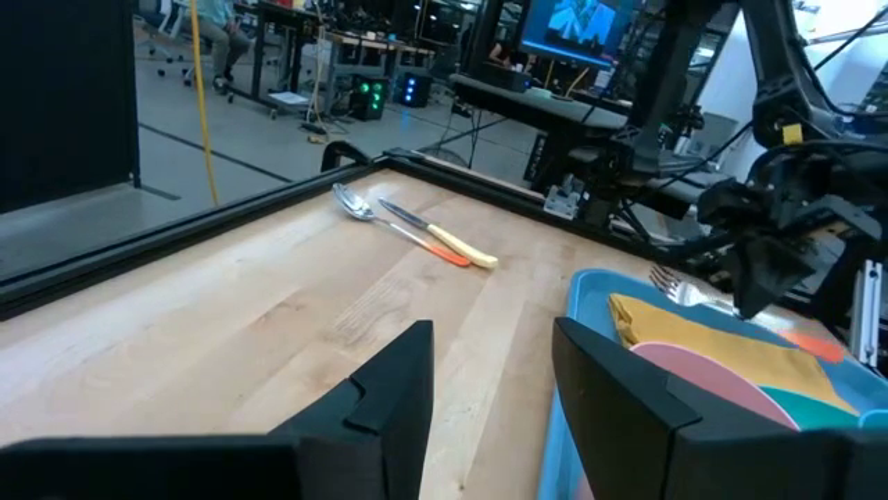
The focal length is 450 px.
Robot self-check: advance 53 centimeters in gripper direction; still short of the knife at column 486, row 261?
no
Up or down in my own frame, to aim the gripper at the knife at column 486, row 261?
down
